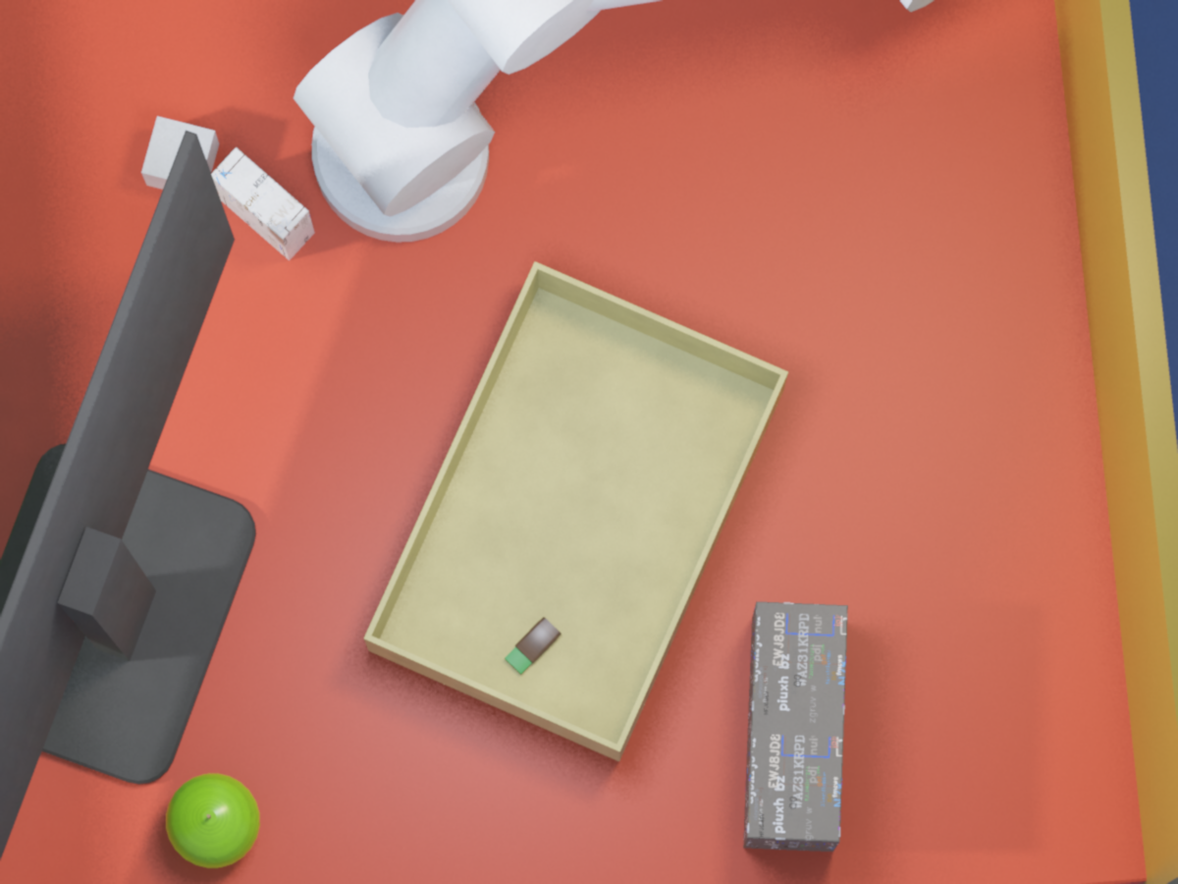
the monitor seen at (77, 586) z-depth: 329 cm.
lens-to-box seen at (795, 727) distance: 346 cm.
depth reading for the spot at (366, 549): 357 cm.
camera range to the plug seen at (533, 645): 355 cm.
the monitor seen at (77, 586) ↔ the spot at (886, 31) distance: 78 cm.
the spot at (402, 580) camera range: 354 cm.
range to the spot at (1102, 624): 356 cm.
